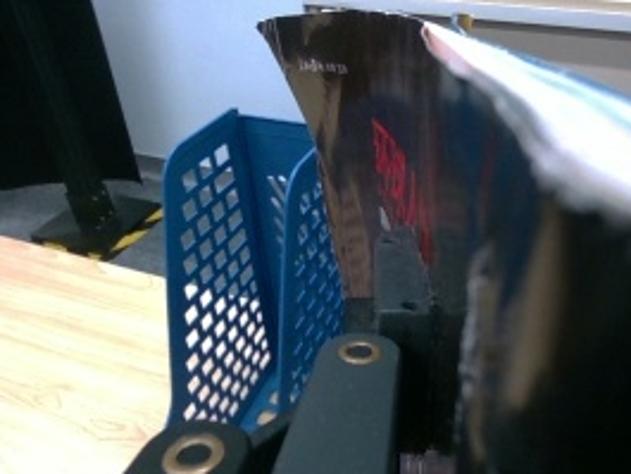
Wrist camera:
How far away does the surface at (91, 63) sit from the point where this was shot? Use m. The depth is 1.569 meters.
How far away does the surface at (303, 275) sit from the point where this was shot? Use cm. 33.4 centimeters, roughly.
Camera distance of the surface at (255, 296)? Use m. Looks like 0.455 meters.
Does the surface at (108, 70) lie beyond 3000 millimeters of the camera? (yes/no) no
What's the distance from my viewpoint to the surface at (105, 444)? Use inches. The depth is 19.0 inches.
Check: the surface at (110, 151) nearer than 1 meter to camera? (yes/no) no
